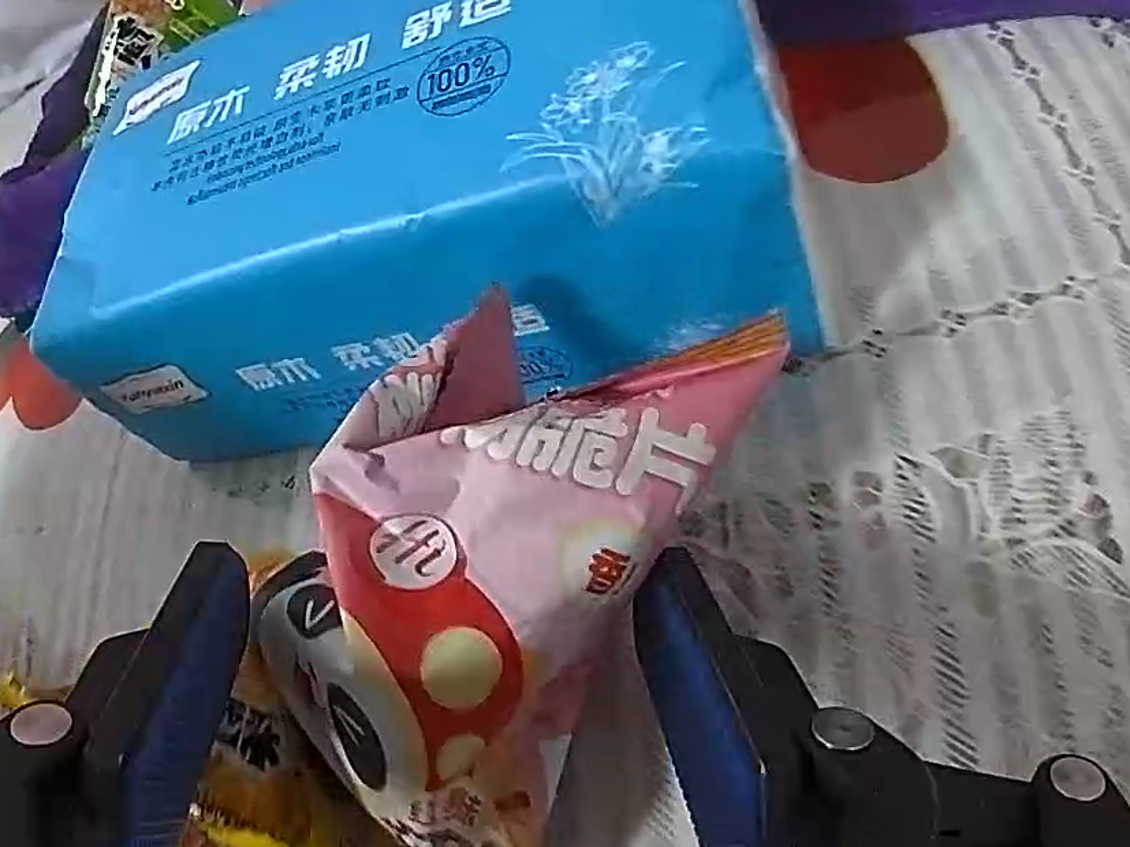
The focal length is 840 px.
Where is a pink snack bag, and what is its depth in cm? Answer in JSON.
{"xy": [489, 530], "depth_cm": 10.0}
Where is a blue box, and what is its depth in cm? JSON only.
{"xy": [534, 99], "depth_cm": 12.1}
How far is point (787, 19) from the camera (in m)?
0.172
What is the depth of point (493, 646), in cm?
9.7
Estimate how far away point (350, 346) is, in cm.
15.2
